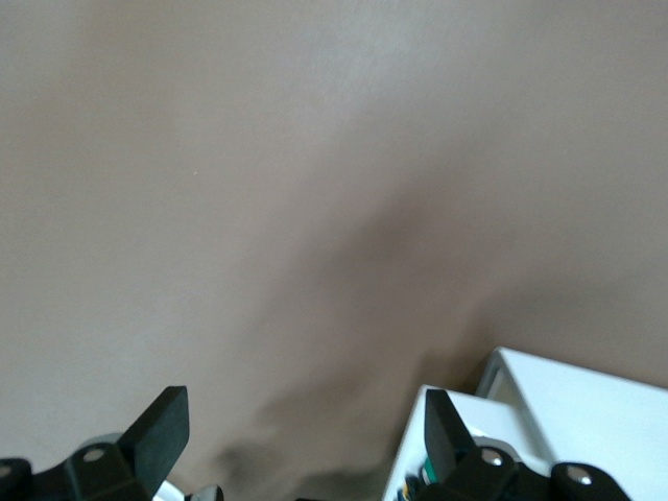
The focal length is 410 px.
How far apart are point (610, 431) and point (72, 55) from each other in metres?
0.542

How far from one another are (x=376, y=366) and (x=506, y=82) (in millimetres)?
294

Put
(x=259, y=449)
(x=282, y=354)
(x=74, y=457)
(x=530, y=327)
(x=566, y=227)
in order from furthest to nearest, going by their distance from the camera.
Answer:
(x=259, y=449), (x=282, y=354), (x=530, y=327), (x=566, y=227), (x=74, y=457)

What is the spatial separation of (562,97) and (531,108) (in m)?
0.024

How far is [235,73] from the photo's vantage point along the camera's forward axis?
340 millimetres

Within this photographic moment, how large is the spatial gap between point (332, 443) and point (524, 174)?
354 millimetres

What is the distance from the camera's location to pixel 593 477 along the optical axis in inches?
3.70

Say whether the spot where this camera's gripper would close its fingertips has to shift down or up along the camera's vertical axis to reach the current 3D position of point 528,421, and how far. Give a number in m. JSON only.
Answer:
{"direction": "down", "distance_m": 0.073}

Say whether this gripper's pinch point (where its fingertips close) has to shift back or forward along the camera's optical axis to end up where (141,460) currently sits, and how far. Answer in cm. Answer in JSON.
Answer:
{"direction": "back", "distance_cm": 4.9}

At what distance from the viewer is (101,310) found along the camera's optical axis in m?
0.434

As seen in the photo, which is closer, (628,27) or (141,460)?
(141,460)

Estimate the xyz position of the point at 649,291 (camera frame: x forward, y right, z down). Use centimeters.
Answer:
(37.2, 29.1, 3.7)

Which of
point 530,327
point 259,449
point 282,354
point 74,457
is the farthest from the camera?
point 259,449

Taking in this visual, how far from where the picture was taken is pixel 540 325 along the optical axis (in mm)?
394

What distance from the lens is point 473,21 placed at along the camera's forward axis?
31.1 cm

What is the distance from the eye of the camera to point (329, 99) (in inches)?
13.41

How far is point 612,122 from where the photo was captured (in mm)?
326

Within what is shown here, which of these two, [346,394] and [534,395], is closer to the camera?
[534,395]

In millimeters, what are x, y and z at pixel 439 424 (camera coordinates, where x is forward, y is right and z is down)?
(125, 32, 53)

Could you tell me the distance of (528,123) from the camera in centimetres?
33.3

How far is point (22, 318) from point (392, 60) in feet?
1.558

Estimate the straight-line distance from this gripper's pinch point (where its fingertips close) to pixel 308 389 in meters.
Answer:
0.296

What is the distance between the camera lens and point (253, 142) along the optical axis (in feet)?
1.177

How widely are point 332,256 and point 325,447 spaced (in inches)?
9.38

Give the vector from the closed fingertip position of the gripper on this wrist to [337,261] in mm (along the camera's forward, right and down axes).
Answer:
(226, 12, -51)

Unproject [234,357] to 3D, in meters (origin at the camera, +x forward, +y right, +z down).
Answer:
(0.439, -0.111, 0.115)

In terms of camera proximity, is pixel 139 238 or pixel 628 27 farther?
pixel 139 238
